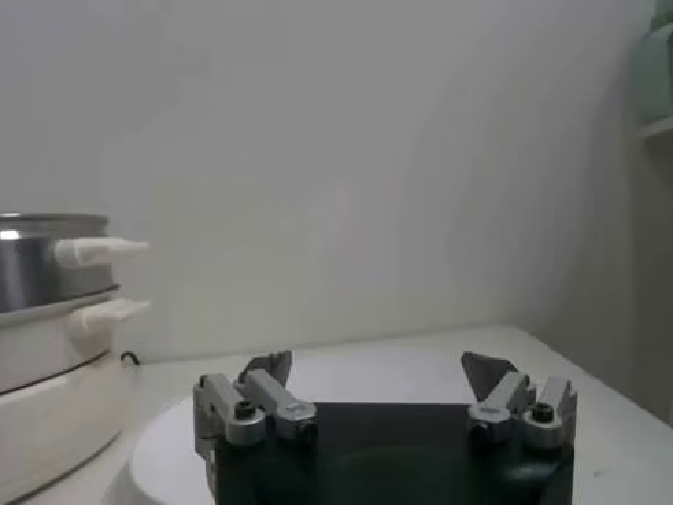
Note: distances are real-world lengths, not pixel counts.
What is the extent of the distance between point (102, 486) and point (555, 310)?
2.121 feet

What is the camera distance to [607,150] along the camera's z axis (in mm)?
705

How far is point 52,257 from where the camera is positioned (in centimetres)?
37.3

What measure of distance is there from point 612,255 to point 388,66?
0.466 meters

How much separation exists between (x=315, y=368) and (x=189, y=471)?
0.255 meters

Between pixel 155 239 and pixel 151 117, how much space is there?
0.604ft

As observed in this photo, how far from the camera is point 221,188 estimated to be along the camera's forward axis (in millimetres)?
696

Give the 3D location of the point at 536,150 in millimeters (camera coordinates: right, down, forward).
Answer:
(315, -160, 700)

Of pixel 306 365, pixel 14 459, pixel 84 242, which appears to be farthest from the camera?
pixel 306 365

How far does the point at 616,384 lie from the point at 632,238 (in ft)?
0.792

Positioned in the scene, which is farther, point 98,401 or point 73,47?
point 73,47

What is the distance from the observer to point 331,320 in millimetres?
694

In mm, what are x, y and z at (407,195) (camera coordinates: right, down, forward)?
(110, -87, 696)

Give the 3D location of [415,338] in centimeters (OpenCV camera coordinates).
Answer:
(12.1, 13.0, 68.3)

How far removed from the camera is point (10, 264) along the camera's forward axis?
1.125ft

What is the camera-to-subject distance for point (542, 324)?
2.332ft

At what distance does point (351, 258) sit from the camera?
2.284 ft

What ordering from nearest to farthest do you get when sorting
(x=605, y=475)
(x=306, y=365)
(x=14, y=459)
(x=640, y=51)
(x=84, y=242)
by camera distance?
1. (x=605, y=475)
2. (x=14, y=459)
3. (x=84, y=242)
4. (x=306, y=365)
5. (x=640, y=51)

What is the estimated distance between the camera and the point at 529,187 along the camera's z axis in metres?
0.702

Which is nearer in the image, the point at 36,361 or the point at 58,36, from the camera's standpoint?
the point at 36,361

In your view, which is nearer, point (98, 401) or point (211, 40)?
point (98, 401)

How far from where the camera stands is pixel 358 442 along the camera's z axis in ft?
0.438

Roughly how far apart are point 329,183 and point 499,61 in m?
0.325
